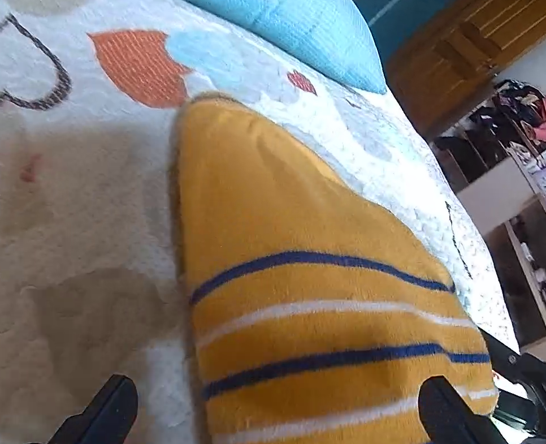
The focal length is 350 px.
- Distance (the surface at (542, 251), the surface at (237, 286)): 180.2 centimetres
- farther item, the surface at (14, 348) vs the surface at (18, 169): The surface at (18, 169)
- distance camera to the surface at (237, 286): 13.6 centimetres
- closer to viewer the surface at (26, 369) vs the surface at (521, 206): The surface at (26, 369)
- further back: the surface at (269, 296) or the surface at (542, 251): The surface at (542, 251)
